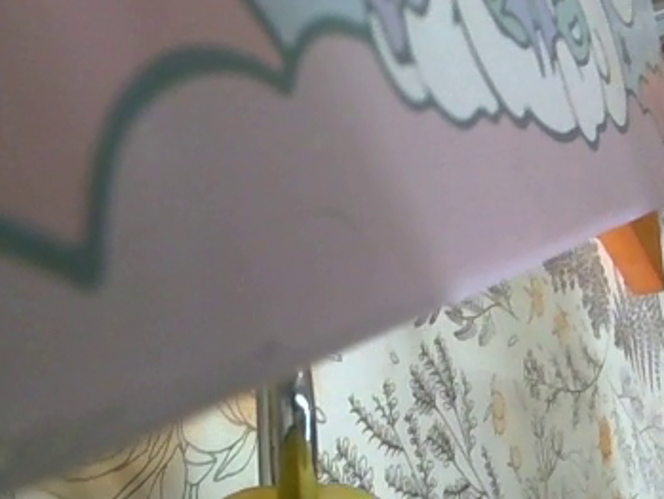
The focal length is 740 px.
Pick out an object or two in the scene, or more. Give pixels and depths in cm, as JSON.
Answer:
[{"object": "padlock", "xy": [295, 488], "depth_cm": 8.3}]

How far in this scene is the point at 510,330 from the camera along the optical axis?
26.4 centimetres

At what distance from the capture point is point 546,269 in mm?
313

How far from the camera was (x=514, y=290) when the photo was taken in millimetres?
275

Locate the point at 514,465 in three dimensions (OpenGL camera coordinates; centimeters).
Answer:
(6.0, -7.1, -24.5)

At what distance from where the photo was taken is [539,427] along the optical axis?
10.68 inches

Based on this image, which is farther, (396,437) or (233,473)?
(396,437)

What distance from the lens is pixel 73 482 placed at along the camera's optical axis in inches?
4.04

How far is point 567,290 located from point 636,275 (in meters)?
0.118

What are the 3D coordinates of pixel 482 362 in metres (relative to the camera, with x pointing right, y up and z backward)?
(0.047, -0.036, -0.237)

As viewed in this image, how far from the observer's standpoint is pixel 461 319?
0.228m

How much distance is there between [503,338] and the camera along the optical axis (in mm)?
256

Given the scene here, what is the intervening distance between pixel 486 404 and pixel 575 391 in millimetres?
99

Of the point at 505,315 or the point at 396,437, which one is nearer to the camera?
the point at 396,437

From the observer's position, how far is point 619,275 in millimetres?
429

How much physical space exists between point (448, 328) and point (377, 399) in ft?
0.158

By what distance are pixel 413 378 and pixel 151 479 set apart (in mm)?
95

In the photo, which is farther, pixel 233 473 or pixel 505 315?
pixel 505 315
